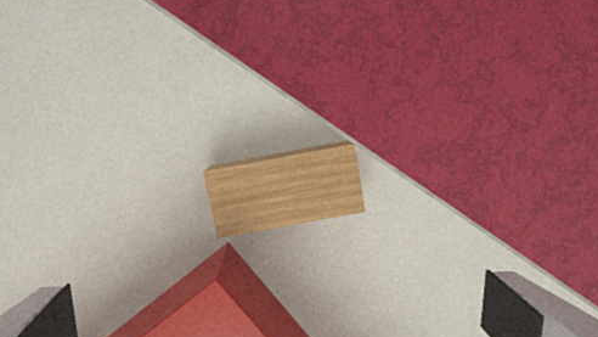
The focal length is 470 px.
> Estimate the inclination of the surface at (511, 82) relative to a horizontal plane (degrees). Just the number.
0
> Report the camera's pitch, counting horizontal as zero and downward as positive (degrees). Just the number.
82
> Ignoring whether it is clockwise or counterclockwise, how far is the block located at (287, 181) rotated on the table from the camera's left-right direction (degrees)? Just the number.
10
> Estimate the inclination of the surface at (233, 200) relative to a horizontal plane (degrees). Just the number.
0
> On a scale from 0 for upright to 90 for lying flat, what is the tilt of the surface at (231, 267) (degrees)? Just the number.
0
